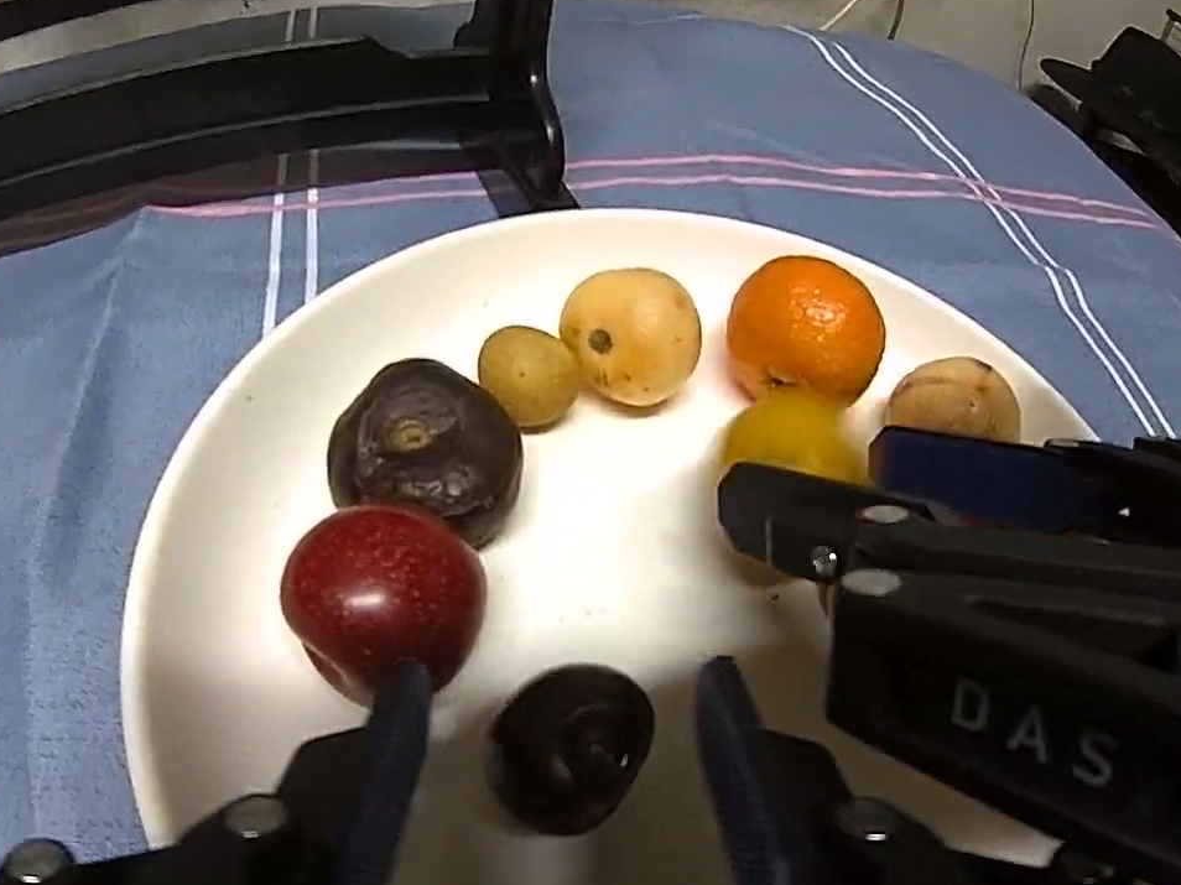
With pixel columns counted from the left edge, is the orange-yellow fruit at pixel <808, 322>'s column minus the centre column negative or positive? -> positive
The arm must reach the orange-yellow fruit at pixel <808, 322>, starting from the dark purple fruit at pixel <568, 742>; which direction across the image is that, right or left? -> right
